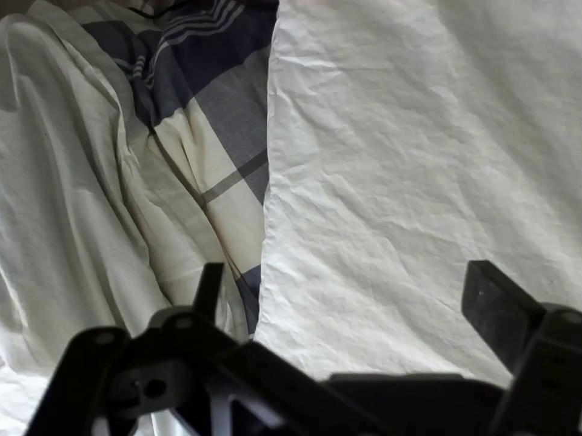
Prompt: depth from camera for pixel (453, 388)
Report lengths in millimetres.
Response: Looks like 95 mm.

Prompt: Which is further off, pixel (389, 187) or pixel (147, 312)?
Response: pixel (147, 312)

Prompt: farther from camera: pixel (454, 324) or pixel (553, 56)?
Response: Pixel (454, 324) is deeper.

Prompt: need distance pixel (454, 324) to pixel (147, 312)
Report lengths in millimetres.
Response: I'd say 248 mm.

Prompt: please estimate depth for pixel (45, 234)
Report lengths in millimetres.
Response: Close to 353 mm.

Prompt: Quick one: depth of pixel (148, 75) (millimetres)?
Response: About 390 mm from the camera.

